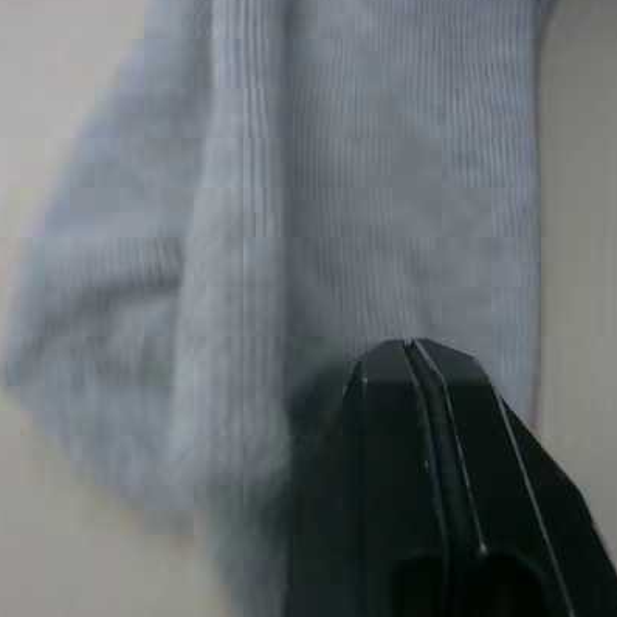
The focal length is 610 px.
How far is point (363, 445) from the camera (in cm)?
6.4
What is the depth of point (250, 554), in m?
0.074
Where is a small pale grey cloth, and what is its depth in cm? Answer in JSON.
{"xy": [241, 287], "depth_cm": 8.4}
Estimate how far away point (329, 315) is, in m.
0.093
